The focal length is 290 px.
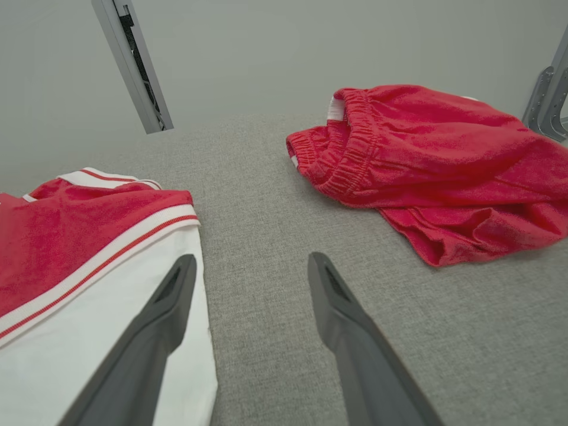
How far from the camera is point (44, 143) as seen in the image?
595mm

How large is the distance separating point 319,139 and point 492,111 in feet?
0.453

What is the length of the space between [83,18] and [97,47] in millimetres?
48

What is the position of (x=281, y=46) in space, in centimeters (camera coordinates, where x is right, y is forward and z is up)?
(-0.8, 64.1, 34.9)

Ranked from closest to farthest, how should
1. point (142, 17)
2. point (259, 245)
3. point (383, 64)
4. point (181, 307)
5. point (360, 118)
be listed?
point (181, 307) < point (259, 245) < point (360, 118) < point (142, 17) < point (383, 64)

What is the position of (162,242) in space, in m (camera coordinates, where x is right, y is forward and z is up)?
(-0.078, 0.178, -0.019)

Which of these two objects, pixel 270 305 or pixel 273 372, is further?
pixel 270 305

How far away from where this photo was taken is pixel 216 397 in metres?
0.122

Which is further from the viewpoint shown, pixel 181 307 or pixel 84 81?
pixel 84 81

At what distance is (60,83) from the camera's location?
1.794 feet

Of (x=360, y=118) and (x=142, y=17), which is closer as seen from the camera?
(x=360, y=118)

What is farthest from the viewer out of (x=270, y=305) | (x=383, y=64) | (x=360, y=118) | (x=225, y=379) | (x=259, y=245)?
(x=383, y=64)

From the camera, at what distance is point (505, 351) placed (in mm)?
138

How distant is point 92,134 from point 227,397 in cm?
69.0

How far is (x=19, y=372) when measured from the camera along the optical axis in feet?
0.404

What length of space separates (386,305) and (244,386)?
8.3cm

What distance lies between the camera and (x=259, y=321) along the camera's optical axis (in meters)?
0.148

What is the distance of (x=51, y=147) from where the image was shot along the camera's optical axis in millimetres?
604

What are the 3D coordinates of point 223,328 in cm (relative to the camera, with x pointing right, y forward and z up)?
(-3.2, 14.6, -6.0)

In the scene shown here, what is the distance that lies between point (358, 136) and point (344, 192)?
3.5 cm

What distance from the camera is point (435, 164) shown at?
0.182 m

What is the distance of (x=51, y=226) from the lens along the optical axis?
17.8 cm

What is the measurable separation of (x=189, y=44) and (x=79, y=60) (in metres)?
0.215
